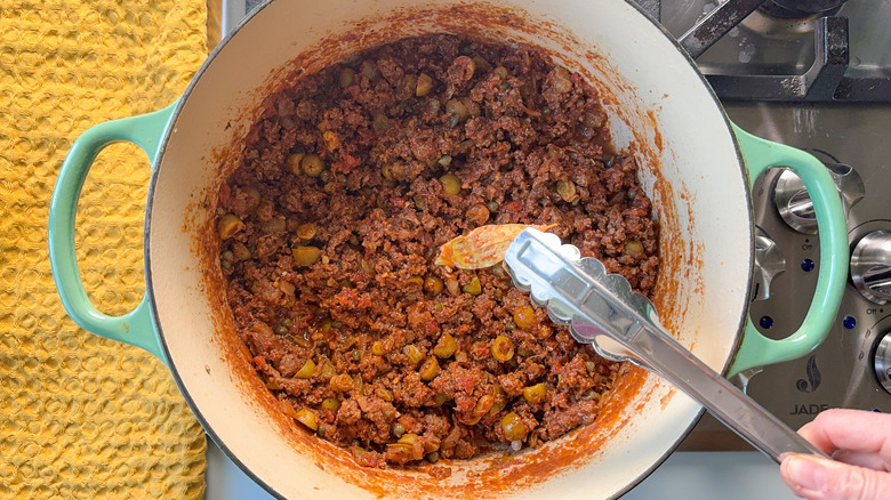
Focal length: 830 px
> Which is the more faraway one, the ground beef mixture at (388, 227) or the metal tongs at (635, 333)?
The ground beef mixture.
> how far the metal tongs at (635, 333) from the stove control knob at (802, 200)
About 152 mm.
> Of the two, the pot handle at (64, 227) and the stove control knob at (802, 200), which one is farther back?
The stove control knob.
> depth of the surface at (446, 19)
About 447 mm.
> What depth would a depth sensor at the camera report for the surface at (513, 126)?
About 464 mm.
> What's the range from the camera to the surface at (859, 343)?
About 466 mm.
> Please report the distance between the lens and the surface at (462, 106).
About 468 mm.
